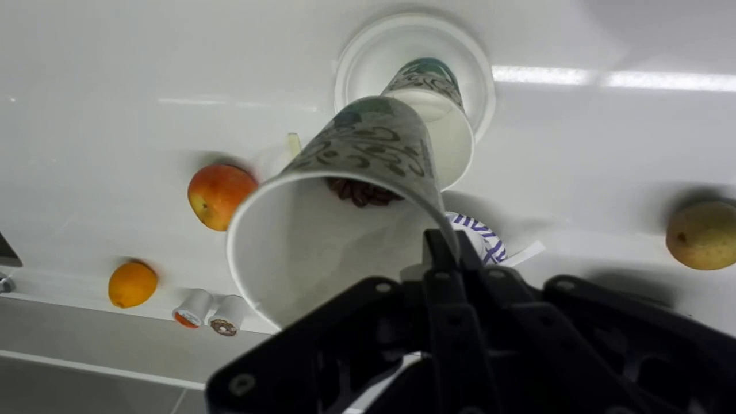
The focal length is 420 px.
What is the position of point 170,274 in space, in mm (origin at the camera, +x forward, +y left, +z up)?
(640, 303, -98)

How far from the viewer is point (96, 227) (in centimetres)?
60.8

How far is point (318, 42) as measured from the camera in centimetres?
38.7

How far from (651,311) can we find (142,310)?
0.78 metres

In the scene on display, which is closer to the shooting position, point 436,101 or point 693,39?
point 436,101

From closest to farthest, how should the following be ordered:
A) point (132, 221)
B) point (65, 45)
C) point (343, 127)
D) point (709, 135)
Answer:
point (343, 127)
point (709, 135)
point (65, 45)
point (132, 221)

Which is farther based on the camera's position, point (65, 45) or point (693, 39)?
point (65, 45)

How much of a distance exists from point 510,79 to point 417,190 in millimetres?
281

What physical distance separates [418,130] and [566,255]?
35.4 cm

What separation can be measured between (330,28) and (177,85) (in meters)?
0.18

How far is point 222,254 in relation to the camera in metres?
0.59

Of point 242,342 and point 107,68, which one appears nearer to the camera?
point 107,68

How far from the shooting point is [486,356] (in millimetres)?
87

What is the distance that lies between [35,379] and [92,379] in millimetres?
124

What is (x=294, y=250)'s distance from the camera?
19.0 centimetres

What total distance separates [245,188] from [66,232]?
0.35 m

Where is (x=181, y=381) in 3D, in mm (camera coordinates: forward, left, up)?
(639, 286, -260)

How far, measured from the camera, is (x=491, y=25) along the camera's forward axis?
35.3 cm

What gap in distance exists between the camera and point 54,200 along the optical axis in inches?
23.26

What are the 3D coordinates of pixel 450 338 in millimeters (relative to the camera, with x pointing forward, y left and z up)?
(92, -18, -28)

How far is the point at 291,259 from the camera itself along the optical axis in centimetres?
18.7

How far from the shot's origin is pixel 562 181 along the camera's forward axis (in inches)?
16.80

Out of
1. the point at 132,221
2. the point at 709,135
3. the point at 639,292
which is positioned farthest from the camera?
the point at 132,221
